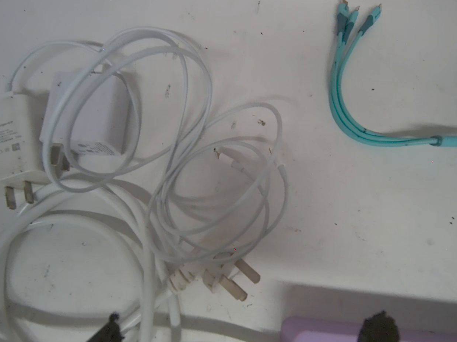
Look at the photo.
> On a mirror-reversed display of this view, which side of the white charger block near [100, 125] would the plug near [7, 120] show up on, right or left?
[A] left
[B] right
B
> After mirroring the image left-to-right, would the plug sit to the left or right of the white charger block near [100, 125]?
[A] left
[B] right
B
